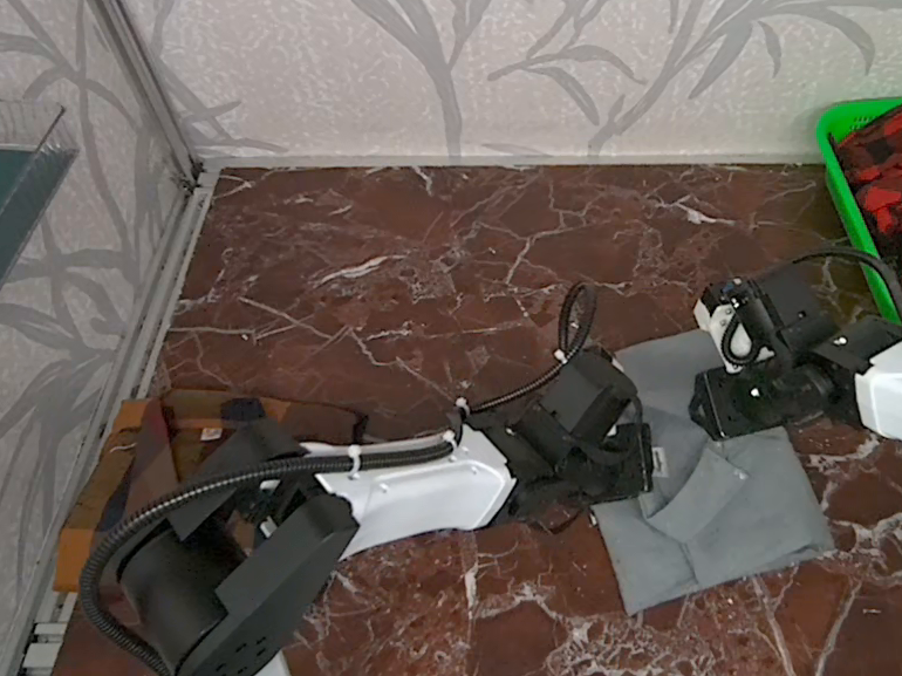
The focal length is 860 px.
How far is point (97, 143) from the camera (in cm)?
107.8
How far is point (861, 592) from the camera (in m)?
0.868
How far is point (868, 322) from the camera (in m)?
0.681
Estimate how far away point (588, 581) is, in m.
0.873
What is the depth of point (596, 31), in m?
1.129
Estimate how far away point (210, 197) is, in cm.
122.8
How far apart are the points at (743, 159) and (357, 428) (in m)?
0.673
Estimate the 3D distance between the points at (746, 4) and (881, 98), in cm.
25.6
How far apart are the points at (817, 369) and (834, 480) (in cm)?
34.3
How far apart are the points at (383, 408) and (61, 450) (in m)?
0.371
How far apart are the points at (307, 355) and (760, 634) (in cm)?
59.6
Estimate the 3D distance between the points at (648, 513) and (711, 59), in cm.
61.4
